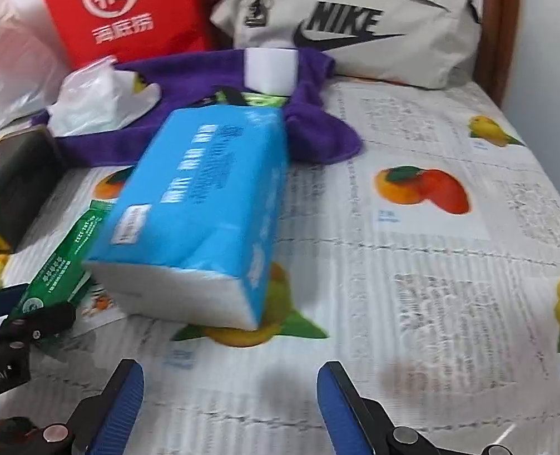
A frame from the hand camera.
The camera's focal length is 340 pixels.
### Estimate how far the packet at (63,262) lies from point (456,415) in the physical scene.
~25.9 cm.

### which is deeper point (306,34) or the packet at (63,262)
Point (306,34).

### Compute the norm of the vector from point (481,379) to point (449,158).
~20.6 cm.

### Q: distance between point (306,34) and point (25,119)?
~46.4 cm.

